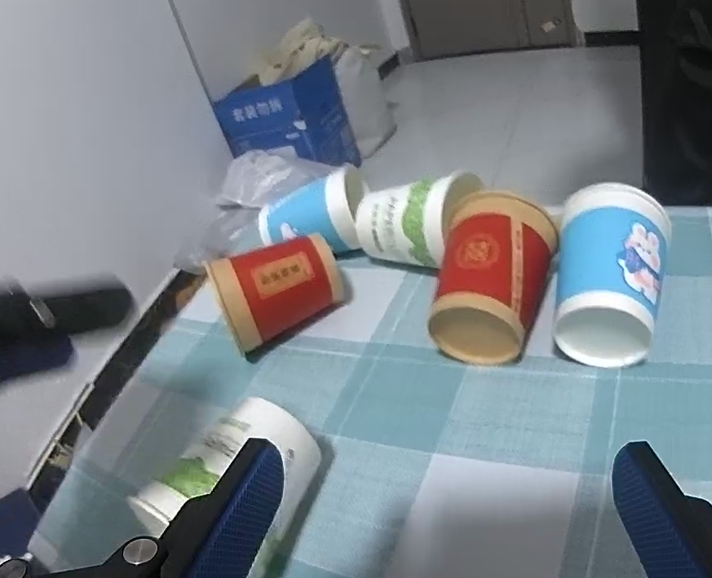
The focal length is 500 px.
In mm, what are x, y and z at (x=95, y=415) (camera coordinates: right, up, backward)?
(-641, -288, -1072)

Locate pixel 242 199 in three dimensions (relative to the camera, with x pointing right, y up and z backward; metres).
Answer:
(-0.320, 0.247, -1.367)

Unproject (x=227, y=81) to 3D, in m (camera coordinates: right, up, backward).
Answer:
(-0.432, 0.661, -1.492)

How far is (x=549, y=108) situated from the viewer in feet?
5.277

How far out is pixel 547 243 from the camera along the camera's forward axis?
28.6 centimetres

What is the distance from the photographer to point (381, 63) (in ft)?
7.821

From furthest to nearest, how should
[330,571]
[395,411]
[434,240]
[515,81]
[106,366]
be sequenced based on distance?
[515,81] > [106,366] > [434,240] > [395,411] > [330,571]

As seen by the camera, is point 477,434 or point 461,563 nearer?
point 461,563

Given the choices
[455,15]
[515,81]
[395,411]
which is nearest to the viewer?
[395,411]

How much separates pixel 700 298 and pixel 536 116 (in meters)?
1.520

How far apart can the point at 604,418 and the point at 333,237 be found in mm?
245

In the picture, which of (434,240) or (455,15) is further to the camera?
(455,15)

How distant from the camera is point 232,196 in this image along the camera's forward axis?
1.394 m

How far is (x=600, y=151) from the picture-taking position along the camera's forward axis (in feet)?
4.217

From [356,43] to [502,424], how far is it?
7.548 ft

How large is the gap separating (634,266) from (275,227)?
0.915 ft

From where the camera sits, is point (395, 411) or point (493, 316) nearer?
point (493, 316)

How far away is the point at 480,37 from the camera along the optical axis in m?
2.356

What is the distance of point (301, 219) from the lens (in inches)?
15.71

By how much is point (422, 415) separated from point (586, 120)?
152.1cm

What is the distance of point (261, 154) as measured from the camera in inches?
55.08

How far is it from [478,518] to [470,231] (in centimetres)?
15.9

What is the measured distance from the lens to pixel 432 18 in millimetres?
2389
